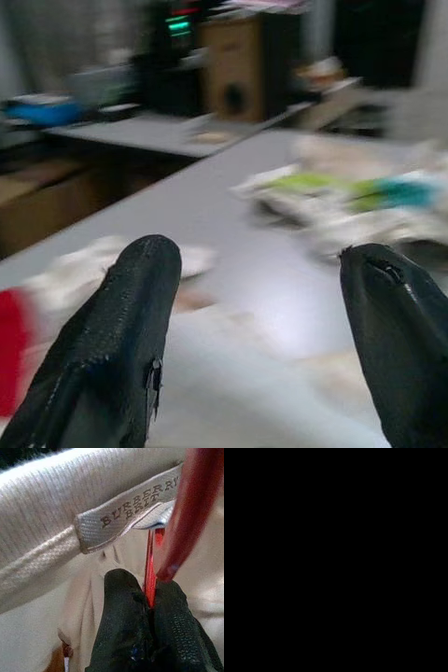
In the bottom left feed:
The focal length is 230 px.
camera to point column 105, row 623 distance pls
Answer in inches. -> ~2.6 inches
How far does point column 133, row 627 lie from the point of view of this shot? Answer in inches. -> ~2.4 inches
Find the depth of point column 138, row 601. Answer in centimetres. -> ~6.6 centimetres
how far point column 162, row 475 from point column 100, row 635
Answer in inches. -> ~2.0 inches
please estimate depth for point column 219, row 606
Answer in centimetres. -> ~16.9 centimetres
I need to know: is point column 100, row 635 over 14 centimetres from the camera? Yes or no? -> No
